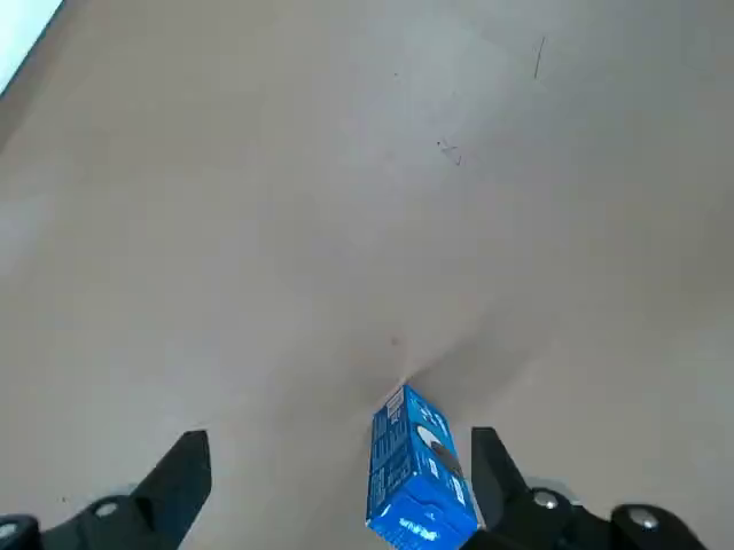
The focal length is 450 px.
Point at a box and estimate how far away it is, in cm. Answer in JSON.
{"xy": [419, 501], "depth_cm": 30.4}
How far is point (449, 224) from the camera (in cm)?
46.3
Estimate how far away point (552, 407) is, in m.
0.478
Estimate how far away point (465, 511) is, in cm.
30.8
